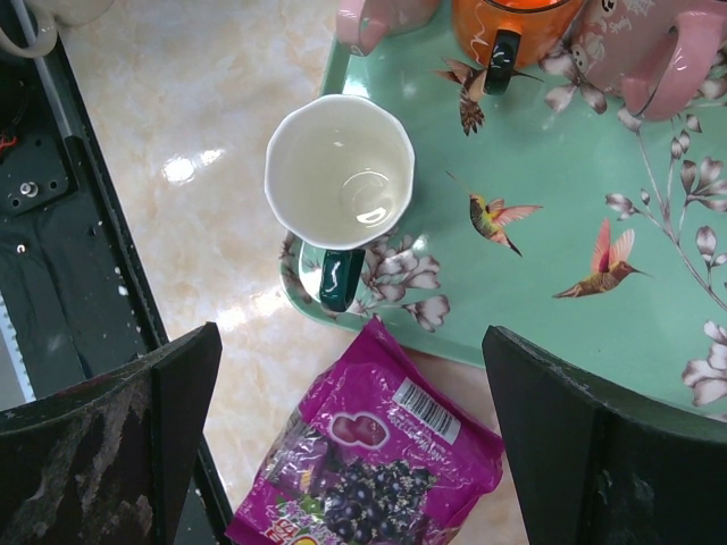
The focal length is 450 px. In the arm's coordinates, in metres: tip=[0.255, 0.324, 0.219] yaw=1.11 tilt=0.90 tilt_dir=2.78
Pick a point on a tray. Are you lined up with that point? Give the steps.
Tray: at (440, 283)
Where the gripper would land, going straight down: (386, 308)
Offset right in the image ≈ 0.040 m
Offset up in the image ≈ 0.020 m
Image right, in the arm's axes = (cos(yaw), sin(yaw)) = (cos(1.11), sin(1.11)) = (0.445, 0.896)
Image up, in the arm's axes = (-sin(yaw), cos(yaw)) = (-0.896, 0.445)
Move = offset right × image right + offset up × image up = 0.040 × (0.445, 0.896) + 0.020 × (-0.896, 0.445) = (0.000, 0.045) m
Goal = tip + move = (0.255, 0.324) + (0.000, 0.045) = (0.255, 0.369) m
Length of the move = √(0.000² + 0.045²) = 0.045 m
Lined up (within 0.02 m)? 0.045 ≥ 0.02, so no
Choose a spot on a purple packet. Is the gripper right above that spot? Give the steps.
Purple packet: at (377, 460)
Where the gripper would land, going straight down: (386, 308)
Offset right in the image ≈ -0.002 m
Offset up in the image ≈ -0.097 m
Image right, in the arm's axes = (cos(yaw), sin(yaw)) = (cos(1.11), sin(1.11)) = (0.445, 0.896)
Image up, in the arm's axes = (-sin(yaw), cos(yaw)) = (-0.896, 0.445)
Move = offset right × image right + offset up × image up = -0.002 × (0.445, 0.896) + (-0.097) × (-0.896, 0.445) = (0.086, -0.045) m
Goal = tip + move = (0.255, 0.324) + (0.086, -0.045) = (0.341, 0.279) m
Length of the move = √(0.086² + (-0.045)²) = 0.097 m
Lined up (within 0.02 m)? 0.097 ≥ 0.02, so no
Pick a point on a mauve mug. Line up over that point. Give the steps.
Mauve mug: at (365, 22)
Where the gripper would land, going straight down: (386, 308)
Offset right in the image ≈ -0.009 m
Offset up in the image ≈ 0.172 m
Image right, in the arm's axes = (cos(yaw), sin(yaw)) = (cos(1.11), sin(1.11)) = (0.445, 0.896)
Image up, in the arm's axes = (-sin(yaw), cos(yaw)) = (-0.896, 0.445)
Move = offset right × image right + offset up × image up = -0.009 × (0.445, 0.896) + 0.172 × (-0.896, 0.445) = (-0.158, 0.068) m
Goal = tip + move = (0.255, 0.324) + (-0.158, 0.068) = (0.097, 0.392) m
Length of the move = √((-0.158)² + 0.068²) = 0.172 m
Lined up to begin with (within 0.02 m)? 0.172 ≥ 0.02, so no
